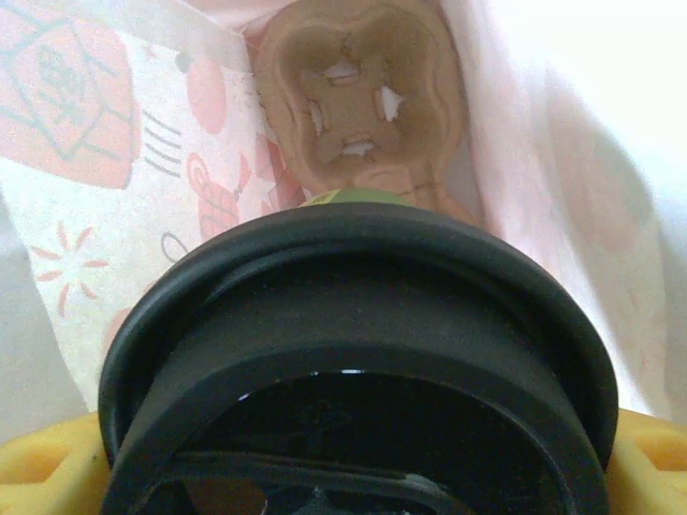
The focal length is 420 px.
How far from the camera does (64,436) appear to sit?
71 mm

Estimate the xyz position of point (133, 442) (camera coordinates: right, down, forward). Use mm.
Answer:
(-28, 24, 54)

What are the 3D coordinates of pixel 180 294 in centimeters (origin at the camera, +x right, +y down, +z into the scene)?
(-2.4, 0.5, 6.1)

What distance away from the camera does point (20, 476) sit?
61 mm

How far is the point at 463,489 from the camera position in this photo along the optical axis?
5.7cm

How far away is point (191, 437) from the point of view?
53 millimetres

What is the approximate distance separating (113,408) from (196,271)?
0.091ft

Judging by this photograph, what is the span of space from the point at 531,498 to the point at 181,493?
0.175 feet

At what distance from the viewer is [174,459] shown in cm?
5.9

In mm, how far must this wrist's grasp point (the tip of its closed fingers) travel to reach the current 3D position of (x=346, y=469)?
39

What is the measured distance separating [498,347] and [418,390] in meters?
0.012

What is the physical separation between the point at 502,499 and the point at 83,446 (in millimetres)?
66

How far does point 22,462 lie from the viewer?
6.3 centimetres

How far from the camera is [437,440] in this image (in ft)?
0.181

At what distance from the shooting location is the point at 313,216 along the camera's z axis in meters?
0.057

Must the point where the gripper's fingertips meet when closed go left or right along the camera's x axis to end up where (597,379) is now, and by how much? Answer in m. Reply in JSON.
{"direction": "right", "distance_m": 0.036}

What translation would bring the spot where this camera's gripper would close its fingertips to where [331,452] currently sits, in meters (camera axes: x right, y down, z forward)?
(-0.003, -0.009, -0.037)

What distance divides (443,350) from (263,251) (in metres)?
0.027

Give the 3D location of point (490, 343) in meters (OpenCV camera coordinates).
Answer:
(0.018, 0.011, 0.052)

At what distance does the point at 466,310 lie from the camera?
5.6cm
